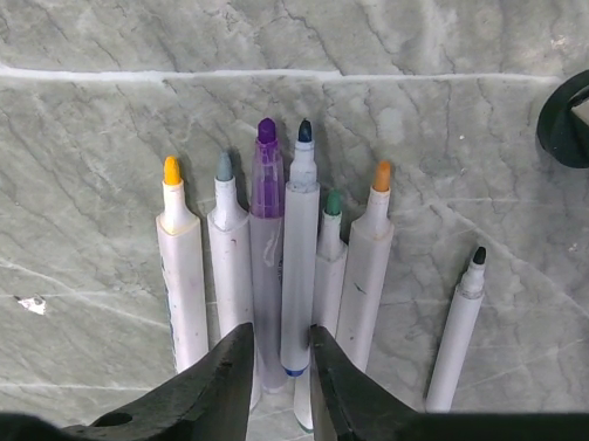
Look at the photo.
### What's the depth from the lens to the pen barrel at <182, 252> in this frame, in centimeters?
13.3 cm.

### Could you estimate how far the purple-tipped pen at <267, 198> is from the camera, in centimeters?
12.3 cm.

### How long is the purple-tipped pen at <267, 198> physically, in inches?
1.0 in.

